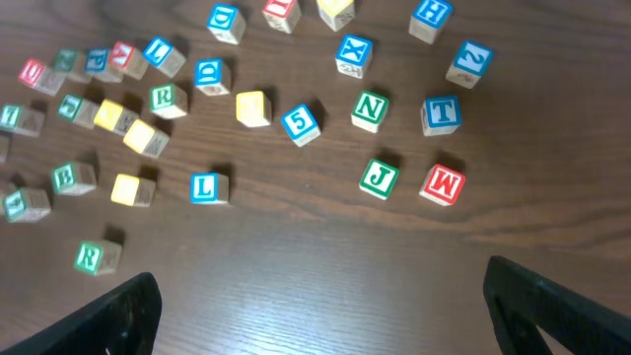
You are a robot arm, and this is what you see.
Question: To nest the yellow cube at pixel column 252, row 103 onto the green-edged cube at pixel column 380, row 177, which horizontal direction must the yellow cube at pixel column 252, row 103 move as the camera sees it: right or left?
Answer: right

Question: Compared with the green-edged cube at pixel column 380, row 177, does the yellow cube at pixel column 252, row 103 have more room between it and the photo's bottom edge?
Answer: yes

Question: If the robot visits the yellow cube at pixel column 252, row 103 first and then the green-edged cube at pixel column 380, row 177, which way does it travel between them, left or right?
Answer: right

